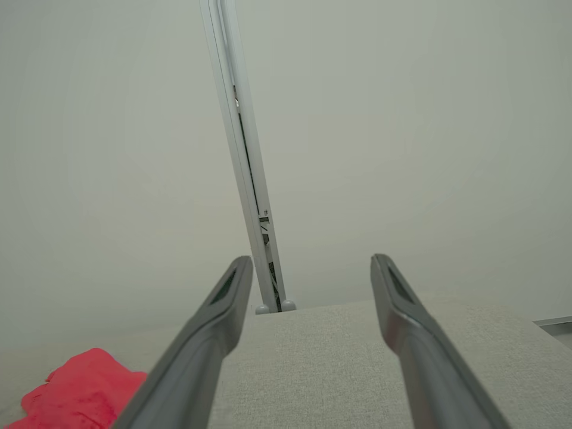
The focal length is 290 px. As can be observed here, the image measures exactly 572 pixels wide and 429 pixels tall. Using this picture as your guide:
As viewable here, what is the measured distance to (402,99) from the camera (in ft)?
2.157

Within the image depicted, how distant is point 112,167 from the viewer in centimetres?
73.0

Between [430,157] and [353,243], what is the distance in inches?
11.22

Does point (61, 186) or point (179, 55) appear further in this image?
point (61, 186)

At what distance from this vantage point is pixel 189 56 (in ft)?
2.162

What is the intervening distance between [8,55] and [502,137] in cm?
116.0

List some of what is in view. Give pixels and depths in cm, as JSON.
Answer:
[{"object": "garment", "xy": [82, 387], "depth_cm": 32.1}]

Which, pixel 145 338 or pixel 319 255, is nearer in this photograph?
pixel 145 338

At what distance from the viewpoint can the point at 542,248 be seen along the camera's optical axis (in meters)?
0.720

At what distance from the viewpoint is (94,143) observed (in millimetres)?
717

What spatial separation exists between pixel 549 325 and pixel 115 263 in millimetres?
1234

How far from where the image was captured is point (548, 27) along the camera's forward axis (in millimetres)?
587

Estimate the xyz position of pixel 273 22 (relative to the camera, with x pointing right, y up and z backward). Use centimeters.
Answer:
(-2.6, 41.8, -63.5)

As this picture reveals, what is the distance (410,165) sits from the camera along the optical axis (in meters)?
0.694

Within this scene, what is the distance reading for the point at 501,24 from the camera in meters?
0.596

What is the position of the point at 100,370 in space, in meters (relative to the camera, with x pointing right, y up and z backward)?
(-0.225, -0.190, -0.367)

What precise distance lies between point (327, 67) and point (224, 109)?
25.1 cm
